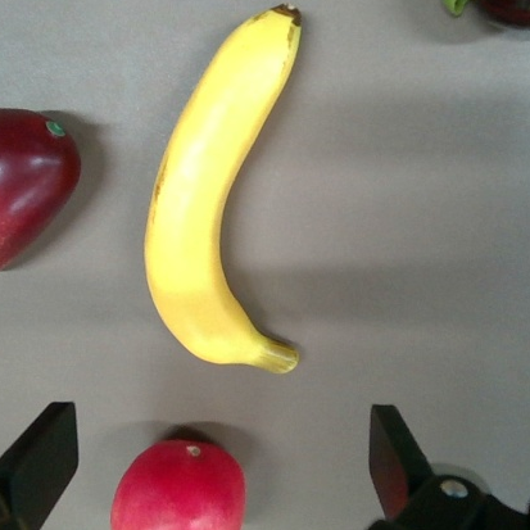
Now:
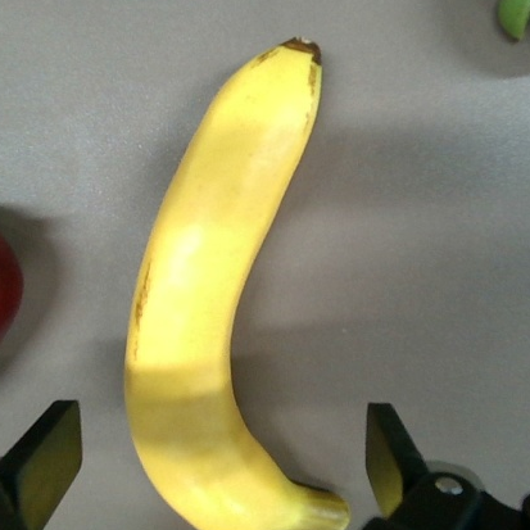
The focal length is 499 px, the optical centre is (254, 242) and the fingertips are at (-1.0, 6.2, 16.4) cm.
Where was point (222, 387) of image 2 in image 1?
[213, 251]
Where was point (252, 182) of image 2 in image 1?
[241, 107]
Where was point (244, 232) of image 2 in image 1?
[233, 142]
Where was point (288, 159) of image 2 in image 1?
[268, 93]
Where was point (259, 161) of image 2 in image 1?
[248, 92]
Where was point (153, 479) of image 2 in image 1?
[159, 309]
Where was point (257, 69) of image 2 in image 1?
[251, 26]
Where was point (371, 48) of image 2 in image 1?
[344, 14]
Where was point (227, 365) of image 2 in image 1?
[217, 235]
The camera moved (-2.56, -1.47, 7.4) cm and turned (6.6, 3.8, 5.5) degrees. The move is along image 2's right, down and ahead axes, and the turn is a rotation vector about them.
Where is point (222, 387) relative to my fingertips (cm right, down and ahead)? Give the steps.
Same point in image 1: (213, 251)
Lens distortion: small
With the camera's turn undone = (213, 251) rotated by (-6.6, -3.8, -5.5) degrees = (183, 315)
Parallax in y = 315 - 387 = -72 px
Pixels from centre = 315 - 242 = 73 px
Depth = (focal length * move down - pixels from centre * move ahead) / parallax = (499 * (-1.47) - 73 * 7.4) / (-72) = (-733.53 - 540.2) / (-72) = -1273.73 / (-72) = 17.7 cm
Right of the camera = (x - centre x) * depth / focal length = (222 - 254) * 17.7 / 499 = -1.1 cm
Down from the camera = (y - centre y) * depth / focal length = (387 - 242) * 17.7 / 499 = 5.1 cm
From the fingertips = (right, down, depth) - fingertips = (-1.1, 5.1, 17.7) - (-1.0, 6.2, 16.4) = (-0.1, -1.1, 1.3) cm
Would the fingertips close on that exact spot? maybe
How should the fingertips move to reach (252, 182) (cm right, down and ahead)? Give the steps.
Same point in image 1: (241, 107)
Lens distortion: small
With the camera's turn undone = (241, 107) rotated by (-6.6, -3.8, -5.5) degrees = (199, 170)
Parallax in x = 199 - 252 = -53 px
Pixels from centre = 199 - 254 = -55 px
Depth = (focal length * move right - pixels from centre * move ahead) / parallax = (499 * (-2.56) - (-55) * 7.4) / (-53) = (-1277.44 - (-407)) / (-53) = -870.44 / (-53) = 16.4 cm
Right of the camera = (x - centre x) * depth / focal length = (252 - 254) * 16.4 / 499 = -0.1 cm
Down from the camera = (y - centre y) * depth / focal length = (182 - 242) * 16.4 / 499 = -2.0 cm
From the fingertips = (right, down, depth) - fingertips = (-0.1, -2.0, 16.4) - (-1.0, 6.2, 16.4) = (0.9, -8.2, 0.0) cm
Would the fingertips close on that exact spot? no
